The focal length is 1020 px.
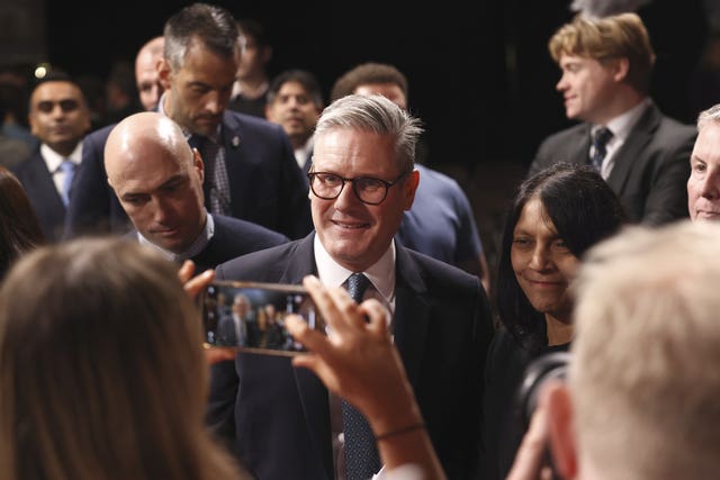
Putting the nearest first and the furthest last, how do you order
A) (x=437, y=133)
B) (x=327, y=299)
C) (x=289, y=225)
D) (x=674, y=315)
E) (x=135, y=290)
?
(x=674, y=315) < (x=135, y=290) < (x=327, y=299) < (x=289, y=225) < (x=437, y=133)

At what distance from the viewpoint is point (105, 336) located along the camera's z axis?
3.54 feet

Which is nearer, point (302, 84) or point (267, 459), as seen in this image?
point (267, 459)

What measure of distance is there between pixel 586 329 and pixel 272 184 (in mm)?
2556

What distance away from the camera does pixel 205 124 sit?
11.1ft

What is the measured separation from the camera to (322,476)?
6.81ft

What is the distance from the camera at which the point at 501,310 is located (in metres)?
2.32

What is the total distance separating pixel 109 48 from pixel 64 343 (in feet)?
27.6

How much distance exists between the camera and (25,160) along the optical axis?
4.92 m

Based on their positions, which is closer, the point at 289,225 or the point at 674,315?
the point at 674,315

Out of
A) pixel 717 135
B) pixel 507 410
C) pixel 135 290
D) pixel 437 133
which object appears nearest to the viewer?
pixel 135 290

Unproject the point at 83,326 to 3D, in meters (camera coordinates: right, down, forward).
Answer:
(-0.29, 0.09, 1.07)

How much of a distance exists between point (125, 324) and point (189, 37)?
2499 millimetres

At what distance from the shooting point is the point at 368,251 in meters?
2.23

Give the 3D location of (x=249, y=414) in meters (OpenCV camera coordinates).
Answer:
(-0.23, 0.36, 2.12)

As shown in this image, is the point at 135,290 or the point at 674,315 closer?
the point at 674,315

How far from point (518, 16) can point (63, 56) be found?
4.06m

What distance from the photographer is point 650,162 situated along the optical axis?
3783mm

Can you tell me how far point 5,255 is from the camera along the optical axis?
2.20 meters

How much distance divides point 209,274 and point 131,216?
1.28 m

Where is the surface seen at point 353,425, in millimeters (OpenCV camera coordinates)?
(-13, 375, 2053)

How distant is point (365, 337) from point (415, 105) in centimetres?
810

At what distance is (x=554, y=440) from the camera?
3.51ft
